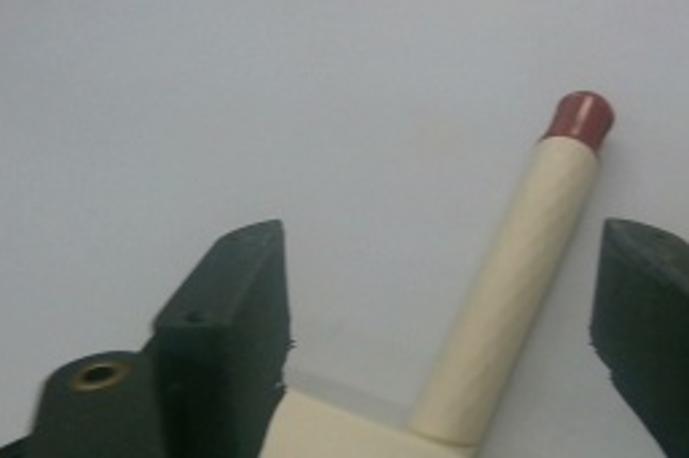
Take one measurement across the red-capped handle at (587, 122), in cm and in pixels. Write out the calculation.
True size ≈ 2.1 cm
Edge pixels: (556, 109), (607, 131)
Size in pixels = sqrt((607 - 556)^2 + (131 - 109)^2) = 56 px
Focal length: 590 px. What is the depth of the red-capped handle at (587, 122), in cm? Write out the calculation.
Distance from the camera = focal length * true size / size in pixels = 590 * 2.1 / 56 = 22.1 cm
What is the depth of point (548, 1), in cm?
29.9
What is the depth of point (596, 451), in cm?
15.8
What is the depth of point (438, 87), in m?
0.272
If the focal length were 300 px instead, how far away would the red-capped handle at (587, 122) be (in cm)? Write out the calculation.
Distance from the camera = focal length * true size / size in pixels = 300 * 2.1 / 56 = 11.2 cm
